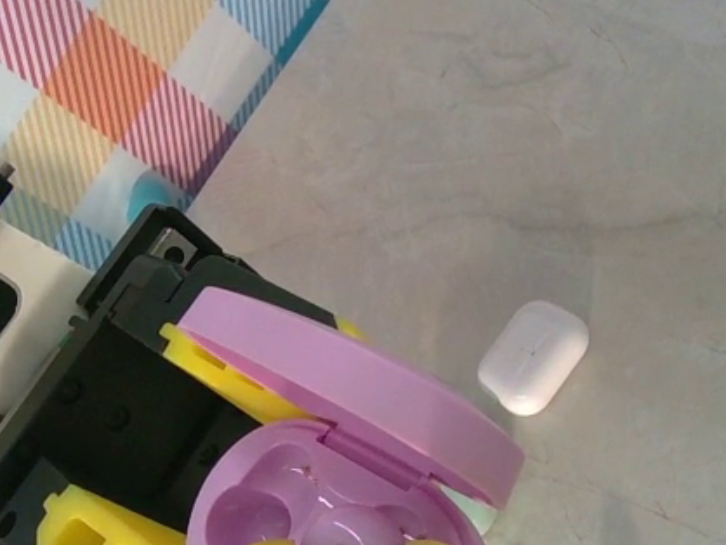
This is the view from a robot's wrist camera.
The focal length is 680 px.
**Question:** Checking: how far is the white case seen at [534, 358] from point [561, 335] in meters? Answer in a sentence.
**Answer:** The vector from the white case seen at [534, 358] to point [561, 335] has a length of 0.018 m.

**Question:** Less than 0.28 m from the camera: is that where the white case seen at [534, 358] is?
**Answer:** no

**Question:** Pick the nearer of point [561, 335] and point [209, 26]. Answer in a sentence.
**Answer:** Looking at point [561, 335] and point [209, 26], the camera sits closer to point [561, 335].

**Question:** What's the 3D distance point [636, 103] to point [697, 422] in meters? Answer in a sentence.
**Answer:** distance from point [636, 103] to point [697, 422] is roughly 0.198 m

**Question:** Tell me the distance from the viewpoint to point [488, 205]. (in meters) Answer in a sentence.
**Answer:** Along the camera's viewing axis, point [488, 205] is 0.446 m out.

